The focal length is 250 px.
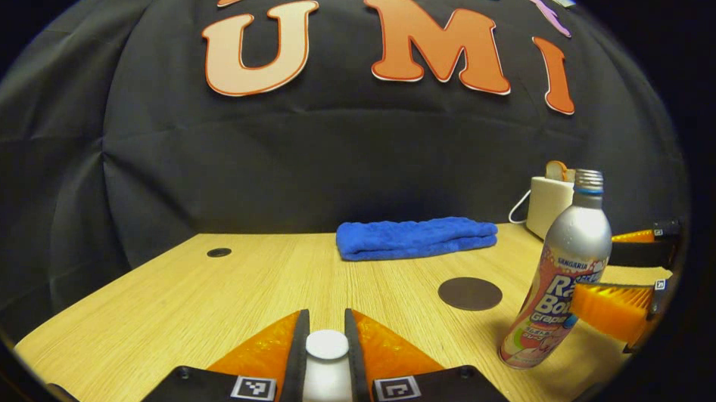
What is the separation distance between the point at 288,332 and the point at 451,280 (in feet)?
0.98

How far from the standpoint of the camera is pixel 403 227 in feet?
1.81

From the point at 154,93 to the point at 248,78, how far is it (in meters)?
0.29

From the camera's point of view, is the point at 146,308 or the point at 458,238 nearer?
the point at 146,308

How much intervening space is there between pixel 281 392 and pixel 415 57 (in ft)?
2.04

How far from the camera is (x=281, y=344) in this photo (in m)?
0.10

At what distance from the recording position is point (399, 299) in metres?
0.30

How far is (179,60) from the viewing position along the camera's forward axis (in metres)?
0.42

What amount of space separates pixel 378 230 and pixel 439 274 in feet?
0.67

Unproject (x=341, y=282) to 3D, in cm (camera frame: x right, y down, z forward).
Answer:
(-2.3, 14.4, 35.5)

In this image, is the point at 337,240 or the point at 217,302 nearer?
the point at 217,302

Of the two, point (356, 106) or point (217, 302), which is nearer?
point (217, 302)

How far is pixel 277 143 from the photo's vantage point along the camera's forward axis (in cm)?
52.3

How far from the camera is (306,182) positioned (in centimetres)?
56.0

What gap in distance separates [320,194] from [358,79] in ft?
1.05

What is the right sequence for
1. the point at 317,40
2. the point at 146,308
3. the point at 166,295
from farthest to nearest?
the point at 317,40 > the point at 166,295 > the point at 146,308

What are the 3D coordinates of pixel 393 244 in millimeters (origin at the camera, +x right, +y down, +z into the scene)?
(71, 94, 457)

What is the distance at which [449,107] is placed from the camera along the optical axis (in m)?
0.50

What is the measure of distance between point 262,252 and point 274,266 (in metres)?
0.09

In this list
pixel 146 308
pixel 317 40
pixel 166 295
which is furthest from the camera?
pixel 317 40

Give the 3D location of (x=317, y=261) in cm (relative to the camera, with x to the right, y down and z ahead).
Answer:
(-7.5, 13.1, 43.9)

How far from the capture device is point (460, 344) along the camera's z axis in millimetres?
192

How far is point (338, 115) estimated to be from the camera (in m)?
0.51
